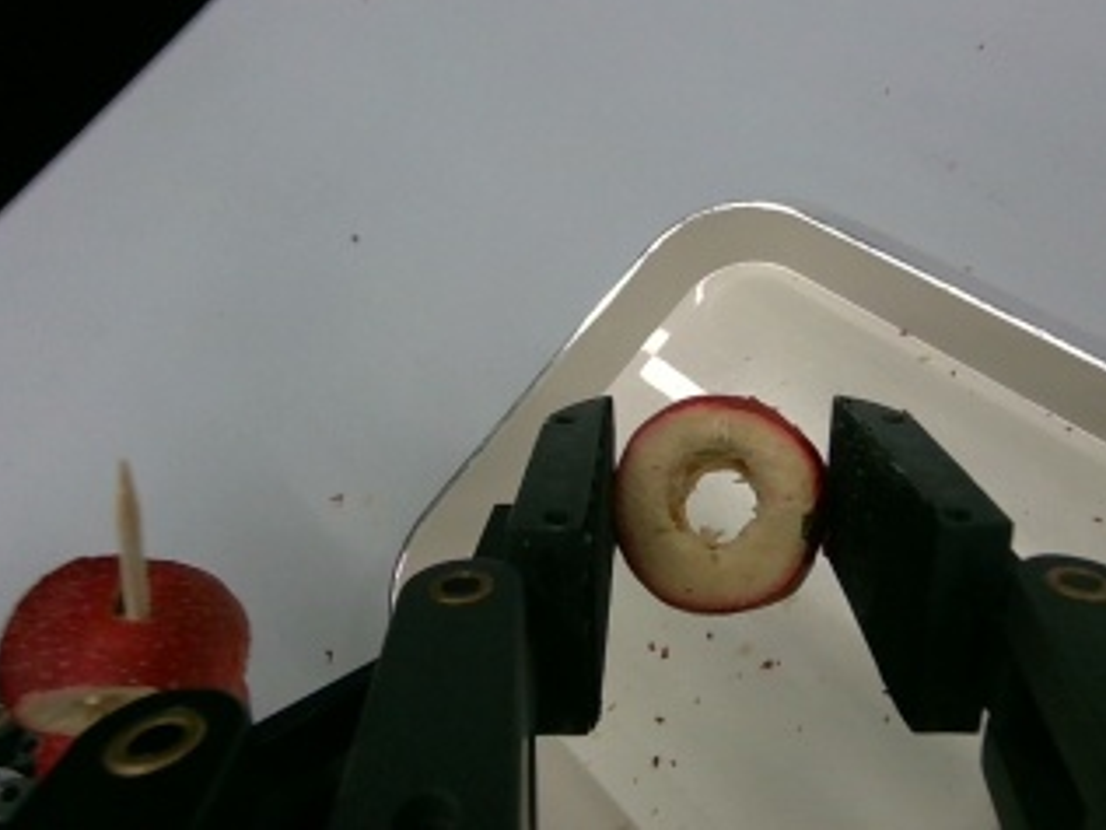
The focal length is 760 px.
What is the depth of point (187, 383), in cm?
27.8
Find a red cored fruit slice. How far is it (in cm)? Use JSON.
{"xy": [712, 436], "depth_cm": 8.5}
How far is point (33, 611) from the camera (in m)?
0.10
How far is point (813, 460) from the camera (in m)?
0.09
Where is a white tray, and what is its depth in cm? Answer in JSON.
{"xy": [754, 737], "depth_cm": 16.6}
